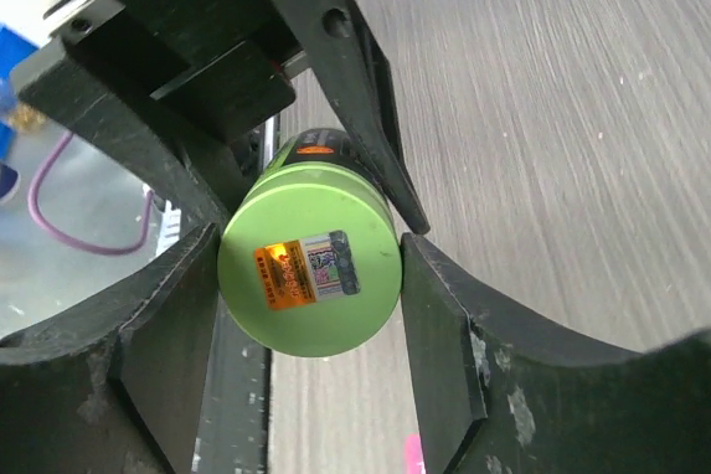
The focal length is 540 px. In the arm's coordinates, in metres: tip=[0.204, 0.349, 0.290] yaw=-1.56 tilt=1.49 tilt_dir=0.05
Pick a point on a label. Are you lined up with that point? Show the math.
Label: at (305, 268)
Spot straight below the gripper: (307, 241)
Error right in the image ≈ 0.001 m
Error up in the image ≈ -0.010 m
Image right, in the arm's axes = (cos(yaw), sin(yaw)) = (cos(-1.56), sin(-1.56)) = (0.011, -1.000)
Image up, in the arm's axes = (-sin(yaw), cos(yaw)) = (1.000, 0.011)
Move = error right × image right + error up × image up = 0.001 × (0.011, -1.000) + (-0.010) × (1.000, 0.011) = (-0.010, -0.001) m
New position = tip + move = (0.204, 0.349) + (-0.010, -0.001) = (0.194, 0.348) m
Distance to move = √((-0.010)² + (-0.001)²) = 0.010 m
Lined up (within 0.02 m)? 0.010 < 0.02, so yes
